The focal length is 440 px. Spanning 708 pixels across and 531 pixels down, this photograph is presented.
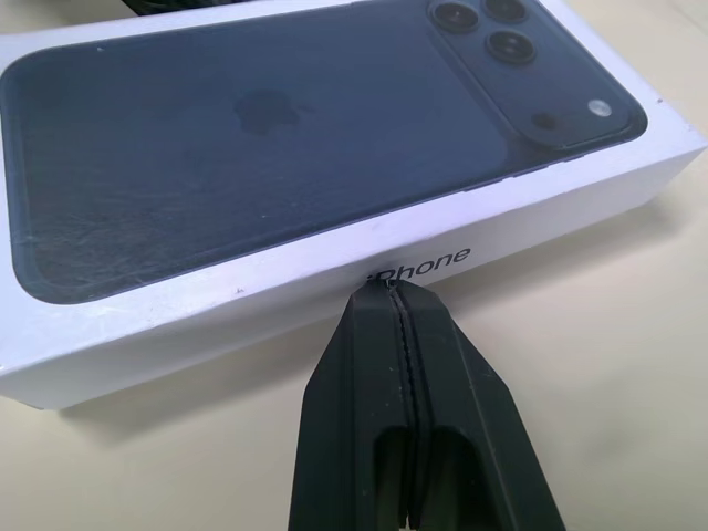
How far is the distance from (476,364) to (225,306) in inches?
1.78

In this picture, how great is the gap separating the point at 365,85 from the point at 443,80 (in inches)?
0.81

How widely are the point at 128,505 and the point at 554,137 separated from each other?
127 millimetres

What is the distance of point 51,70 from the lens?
4.19 inches

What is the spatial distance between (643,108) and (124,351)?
135 millimetres

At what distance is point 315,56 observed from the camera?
0.115 m

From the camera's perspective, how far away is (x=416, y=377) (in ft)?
0.215

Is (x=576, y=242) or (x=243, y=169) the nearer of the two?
(x=243, y=169)

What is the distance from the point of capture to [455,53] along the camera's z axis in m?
0.119

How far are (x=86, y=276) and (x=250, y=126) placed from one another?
0.047 meters

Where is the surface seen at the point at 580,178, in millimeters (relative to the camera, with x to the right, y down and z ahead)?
(53, -20, 100)

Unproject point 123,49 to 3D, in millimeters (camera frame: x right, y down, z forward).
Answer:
(-58, -56, 112)

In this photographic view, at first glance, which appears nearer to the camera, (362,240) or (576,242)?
(362,240)

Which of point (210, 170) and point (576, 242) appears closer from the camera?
point (210, 170)

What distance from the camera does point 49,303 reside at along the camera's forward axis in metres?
0.077

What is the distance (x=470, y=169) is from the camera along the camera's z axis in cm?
9.8

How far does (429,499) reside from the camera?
0.062 meters

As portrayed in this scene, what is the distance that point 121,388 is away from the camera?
0.101 m

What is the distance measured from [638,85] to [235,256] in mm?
116

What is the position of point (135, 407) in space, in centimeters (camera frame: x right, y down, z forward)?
(-5.0, 3.3, 10.1)

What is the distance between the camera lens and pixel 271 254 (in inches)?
3.31
